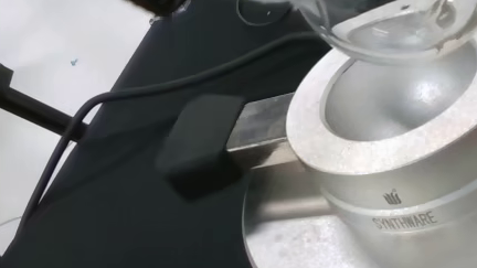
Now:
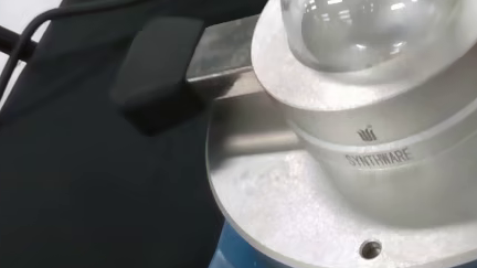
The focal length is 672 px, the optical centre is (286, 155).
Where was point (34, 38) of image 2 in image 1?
[86, 120]
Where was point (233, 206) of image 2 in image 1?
[266, 267]
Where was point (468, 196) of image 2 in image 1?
out of view
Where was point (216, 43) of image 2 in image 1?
[255, 117]
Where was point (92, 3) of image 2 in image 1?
[140, 88]
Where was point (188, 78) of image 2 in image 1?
[228, 148]
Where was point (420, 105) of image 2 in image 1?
[441, 170]
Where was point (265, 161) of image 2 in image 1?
[298, 225]
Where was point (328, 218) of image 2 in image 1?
out of view
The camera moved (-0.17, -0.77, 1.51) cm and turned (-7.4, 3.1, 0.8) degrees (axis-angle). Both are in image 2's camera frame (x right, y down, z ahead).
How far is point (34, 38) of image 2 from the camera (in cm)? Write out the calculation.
Same point in image 1: (86, 120)
Lens distortion: small
With the camera's turn undone = (86, 120) rotated by (7.4, -3.1, -0.8) degrees = (41, 34)
Disparity in x = 41 - 34 = 7 px, too small to triangulate
Depth ≈ 56.1 cm
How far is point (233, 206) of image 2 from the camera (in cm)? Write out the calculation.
Same point in image 1: (266, 267)
Lens distortion: small
With the camera's turn undone = (266, 267) rotated by (7.4, -3.1, -0.8) degrees = (231, 180)
Disparity in y = 180 - 206 = -26 px
Pixels from centre = 180 - 155 = 25 px
Depth = (focal length · move down - pixels from centre · move ahead) / disparity = (672 · (-0.77) - 25 · 1.51) / (-26) = (-517.44 - 37.75) / (-26) = -555.19 / (-26) = 21.4 cm
